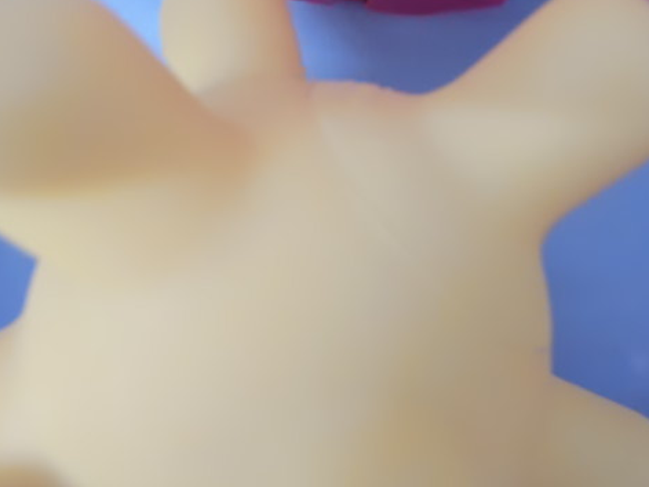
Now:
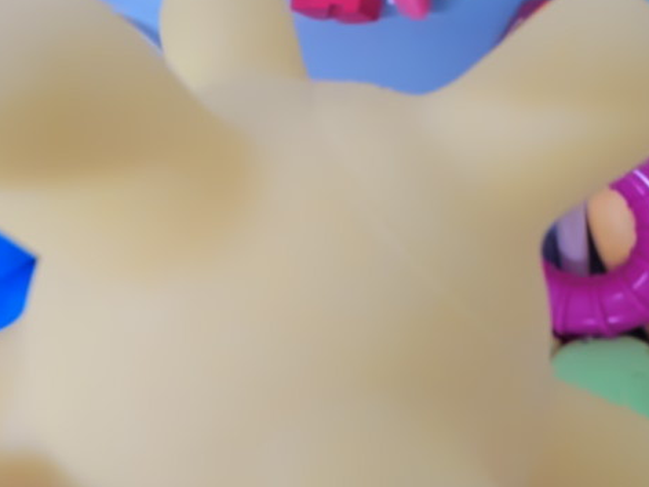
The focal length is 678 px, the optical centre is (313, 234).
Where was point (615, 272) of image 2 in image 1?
out of view
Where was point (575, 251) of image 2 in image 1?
out of view
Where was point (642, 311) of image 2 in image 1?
out of view
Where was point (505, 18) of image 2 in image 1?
out of view
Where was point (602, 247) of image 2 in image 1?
out of view
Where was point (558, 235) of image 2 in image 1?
out of view
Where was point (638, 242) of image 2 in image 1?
out of view
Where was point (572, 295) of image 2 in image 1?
out of view
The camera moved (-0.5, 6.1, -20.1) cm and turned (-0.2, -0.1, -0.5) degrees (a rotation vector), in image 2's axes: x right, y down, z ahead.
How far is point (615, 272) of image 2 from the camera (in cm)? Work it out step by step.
In image 1: out of view, so can't triangulate
Depth by eye ≈ 28.8 cm
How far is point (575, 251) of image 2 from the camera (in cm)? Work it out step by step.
In image 1: out of view, so can't triangulate
Depth by eye ≈ 31.5 cm
